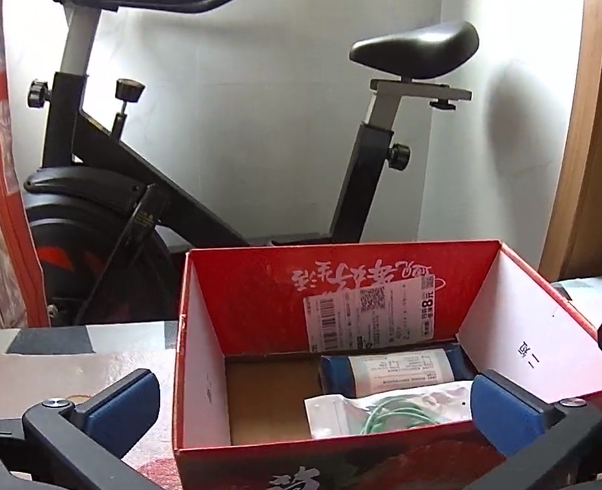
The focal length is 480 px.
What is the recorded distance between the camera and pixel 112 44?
0.996 m

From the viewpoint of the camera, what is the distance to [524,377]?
0.382m

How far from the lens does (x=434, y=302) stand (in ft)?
1.541

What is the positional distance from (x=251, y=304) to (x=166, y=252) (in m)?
0.541

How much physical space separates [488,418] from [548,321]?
0.303m

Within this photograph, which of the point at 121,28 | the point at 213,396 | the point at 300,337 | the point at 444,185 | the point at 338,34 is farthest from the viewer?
the point at 444,185

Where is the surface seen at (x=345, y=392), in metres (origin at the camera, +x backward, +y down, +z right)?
(-0.378, 0.119, 0.035)

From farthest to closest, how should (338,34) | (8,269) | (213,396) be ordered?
(338,34), (8,269), (213,396)

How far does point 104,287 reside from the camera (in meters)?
0.892

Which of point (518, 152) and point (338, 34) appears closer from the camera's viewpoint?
point (518, 152)

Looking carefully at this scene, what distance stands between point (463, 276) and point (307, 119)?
78.0cm

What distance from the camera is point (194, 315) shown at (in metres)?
0.357

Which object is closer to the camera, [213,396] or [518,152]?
[213,396]

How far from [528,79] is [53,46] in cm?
102.7

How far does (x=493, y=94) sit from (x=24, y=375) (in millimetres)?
942

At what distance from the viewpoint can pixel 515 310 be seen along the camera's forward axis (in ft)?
1.361

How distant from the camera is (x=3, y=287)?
0.615 metres

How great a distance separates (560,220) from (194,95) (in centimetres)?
83.2

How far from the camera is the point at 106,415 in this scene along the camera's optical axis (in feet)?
0.340

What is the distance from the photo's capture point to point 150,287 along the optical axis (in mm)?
924

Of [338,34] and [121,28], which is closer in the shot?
[121,28]

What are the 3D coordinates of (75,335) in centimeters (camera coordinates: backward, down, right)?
(-50.8, 10.3, -26.1)

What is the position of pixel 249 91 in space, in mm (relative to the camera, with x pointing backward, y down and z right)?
(-1103, -363, -124)
